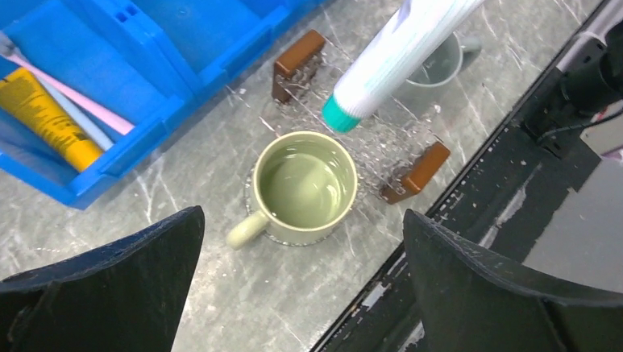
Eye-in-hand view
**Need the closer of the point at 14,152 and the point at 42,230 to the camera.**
the point at 14,152

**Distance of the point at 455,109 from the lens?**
44.5 cm

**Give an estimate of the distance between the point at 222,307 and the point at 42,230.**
19.6 cm

